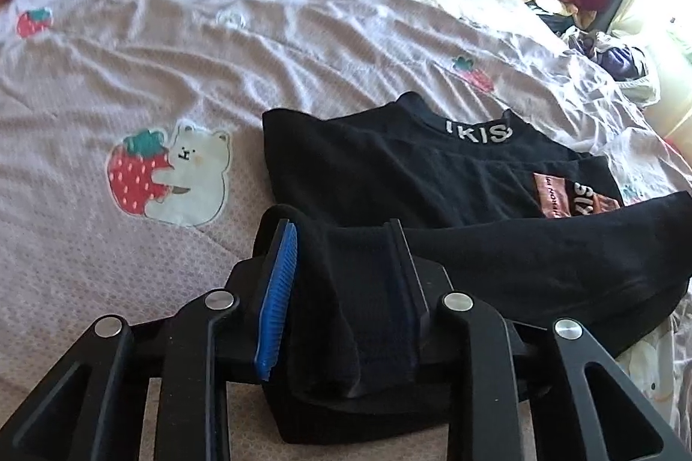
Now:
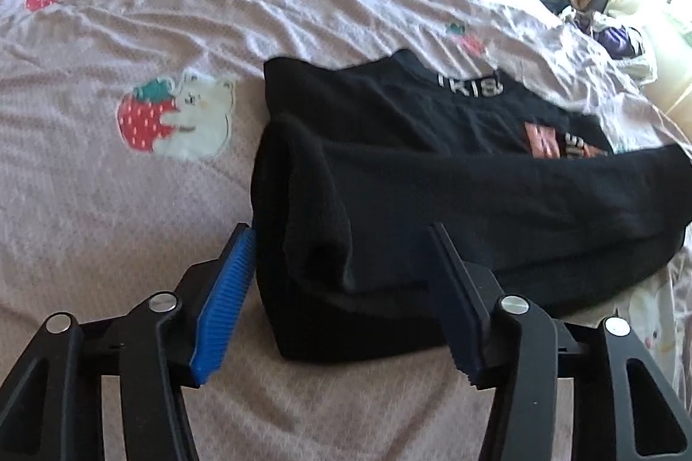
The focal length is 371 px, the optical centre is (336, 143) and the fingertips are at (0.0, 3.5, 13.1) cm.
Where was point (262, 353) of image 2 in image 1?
[263, 438]
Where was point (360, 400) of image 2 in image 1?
out of view
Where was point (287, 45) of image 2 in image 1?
[287, 88]
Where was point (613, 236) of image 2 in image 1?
[622, 302]
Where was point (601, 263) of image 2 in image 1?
[608, 329]
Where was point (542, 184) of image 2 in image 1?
[554, 252]
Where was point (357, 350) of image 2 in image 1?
[359, 435]
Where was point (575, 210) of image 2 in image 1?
[586, 278]
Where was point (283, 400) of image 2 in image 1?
out of view
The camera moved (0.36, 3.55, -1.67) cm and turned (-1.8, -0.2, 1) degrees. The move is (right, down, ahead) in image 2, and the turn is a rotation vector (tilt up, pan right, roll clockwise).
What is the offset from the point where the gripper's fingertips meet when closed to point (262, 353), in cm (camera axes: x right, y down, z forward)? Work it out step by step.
Same point in image 1: (263, 438)
Lens distortion: too large to triangulate
Depth ~ 15.2 cm
Right of the camera ~ -3.5 cm
Down from the camera ~ 9.9 cm
From the fingertips = (right, down, depth) - fingertips = (-3.5, 9.9, 15.2) - (0.0, 3.5, 13.1) = (-3.5, 6.4, 2.1) cm
Is that point where the fingertips would close? no
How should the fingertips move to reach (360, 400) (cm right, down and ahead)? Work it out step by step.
Same point in image 1: out of view, so can't triangulate
Depth ~ 14.7 cm
Right of the camera ~ 1.1 cm
Down from the camera ~ 12.4 cm
From the fingertips = (right, down, depth) - fingertips = (1.1, 12.4, 14.7) - (0.0, 3.5, 13.1) = (1.1, 8.9, 1.6) cm
Is that point where the fingertips would close? no
